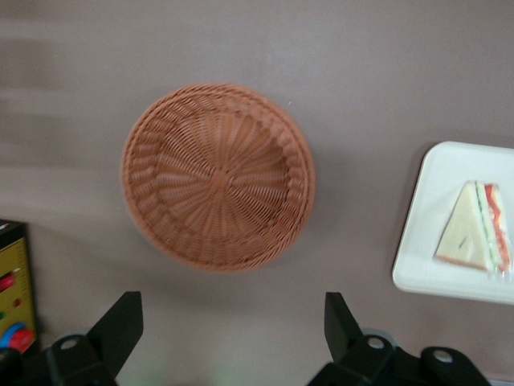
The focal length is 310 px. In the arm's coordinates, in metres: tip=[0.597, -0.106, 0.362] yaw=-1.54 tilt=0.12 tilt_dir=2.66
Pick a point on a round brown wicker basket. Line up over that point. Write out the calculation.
Round brown wicker basket: pixel (218, 169)
Where the gripper would land: (263, 171)
Gap right in the image ≈ -0.072 m
Gap up in the image ≈ 0.003 m
Image right, in the arm's axes = (cos(yaw), sin(yaw)) = (cos(-1.54), sin(-1.54)) = (0.031, -1.000)
Image up, in the arm's axes = (-sin(yaw), cos(yaw)) = (1.000, 0.031)
Move = gap right × image right + gap up × image up = -0.072 × (0.031, -1.000) + 0.003 × (1.000, 0.031) = (0.001, 0.072) m
Goal = tip + move = (0.597, -0.106) + (0.001, 0.072) = (0.598, -0.034) m
Distance to move = √(0.001² + 0.072²) = 0.072 m
Lined up to begin with (within 0.02 m)? 0.072 ≥ 0.02, so no
